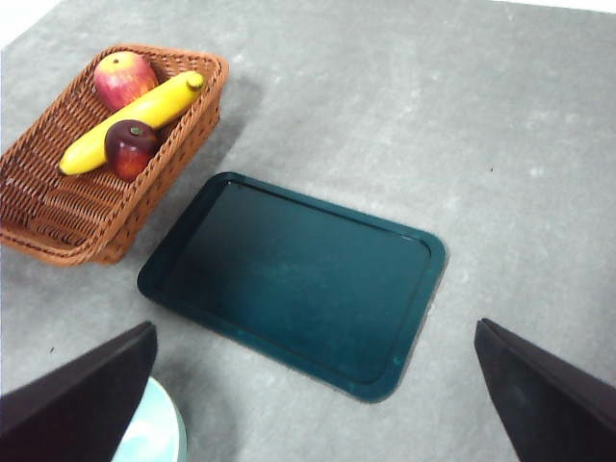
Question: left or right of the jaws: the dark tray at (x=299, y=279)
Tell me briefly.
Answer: It's left for the dark tray.

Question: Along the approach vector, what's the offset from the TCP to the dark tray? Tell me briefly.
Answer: About 26 cm along the axis.

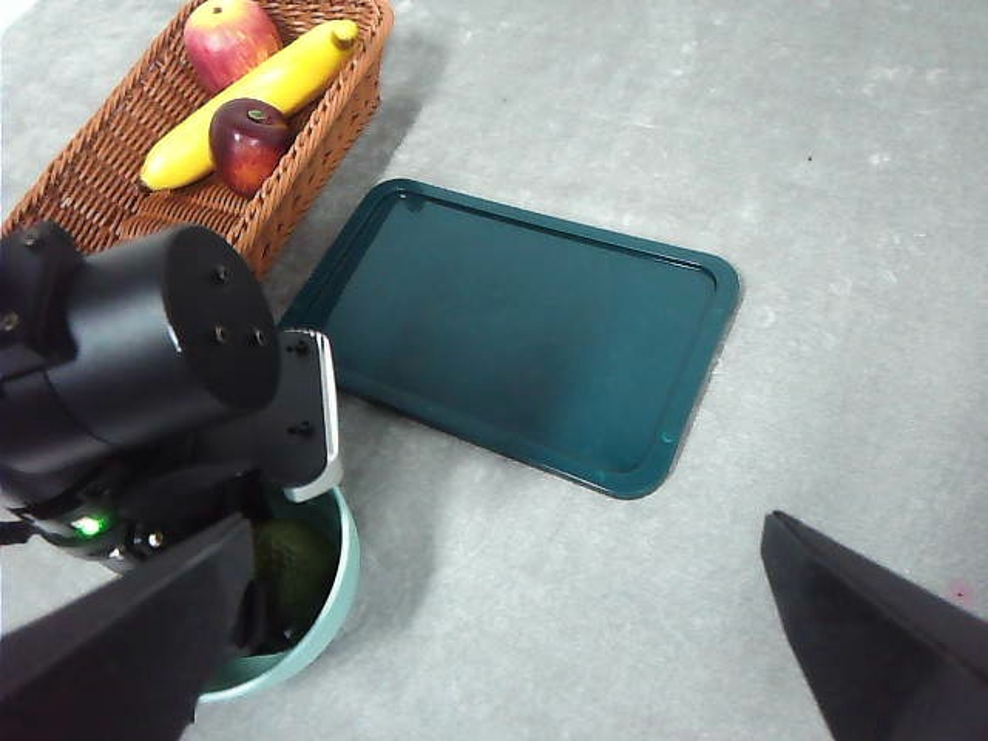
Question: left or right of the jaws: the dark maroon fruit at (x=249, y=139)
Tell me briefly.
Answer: It's left for the dark maroon fruit at (x=249, y=139).

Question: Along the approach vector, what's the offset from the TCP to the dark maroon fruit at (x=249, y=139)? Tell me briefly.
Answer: About 39 cm along the axis.

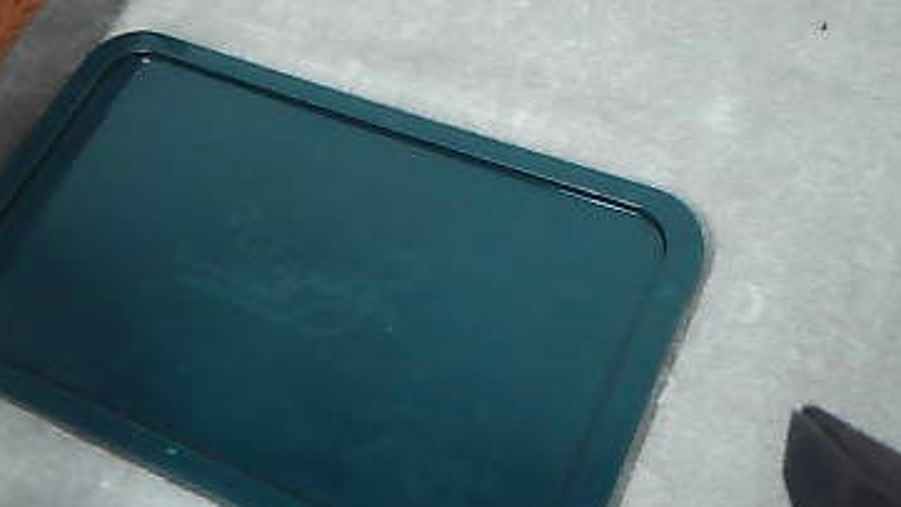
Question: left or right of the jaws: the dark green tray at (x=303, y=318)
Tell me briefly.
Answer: It's left for the dark green tray.

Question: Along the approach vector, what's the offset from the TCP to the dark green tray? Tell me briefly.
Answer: About 25 cm along the axis.

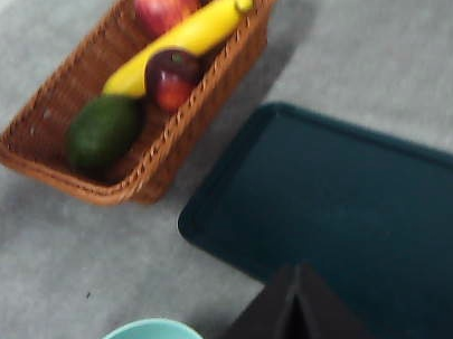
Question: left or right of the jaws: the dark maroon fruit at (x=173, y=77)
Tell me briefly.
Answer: It's left for the dark maroon fruit at (x=173, y=77).

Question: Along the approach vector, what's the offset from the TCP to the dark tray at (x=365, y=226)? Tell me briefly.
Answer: About 25 cm along the axis.

